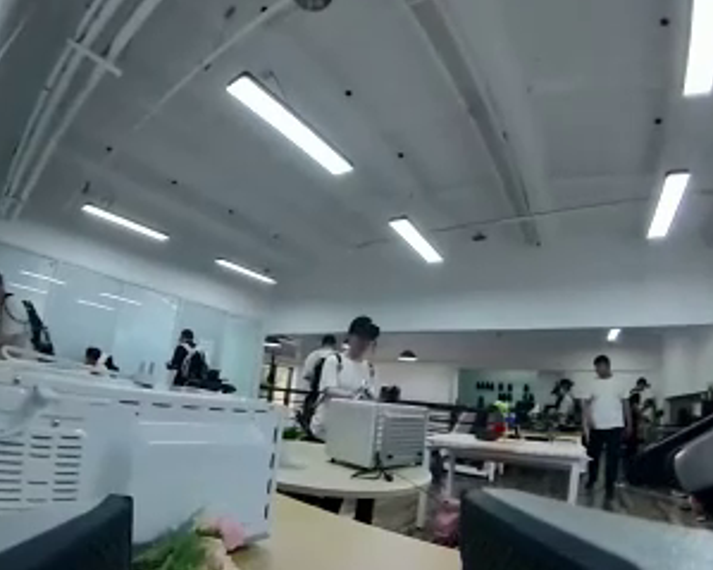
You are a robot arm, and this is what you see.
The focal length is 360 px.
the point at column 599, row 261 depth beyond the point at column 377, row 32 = 7.6ft
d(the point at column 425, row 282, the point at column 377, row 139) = 8.7ft
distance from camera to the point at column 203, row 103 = 11.2ft
